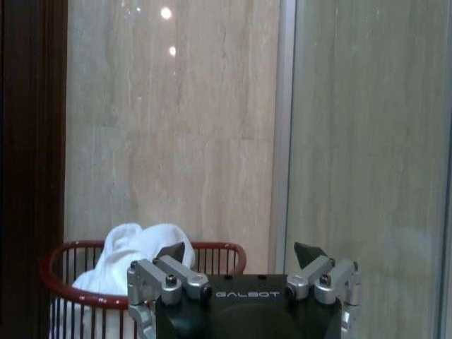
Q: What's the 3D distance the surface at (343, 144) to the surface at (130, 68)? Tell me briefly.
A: I get 49.1 centimeters.
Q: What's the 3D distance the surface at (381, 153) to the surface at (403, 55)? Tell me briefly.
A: I get 10.1 centimeters.
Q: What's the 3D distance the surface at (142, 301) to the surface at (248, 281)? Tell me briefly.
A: I get 7.3 centimeters.
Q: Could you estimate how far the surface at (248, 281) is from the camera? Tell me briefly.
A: I'd say 14.3 centimeters.
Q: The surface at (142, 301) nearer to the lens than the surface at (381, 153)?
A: yes
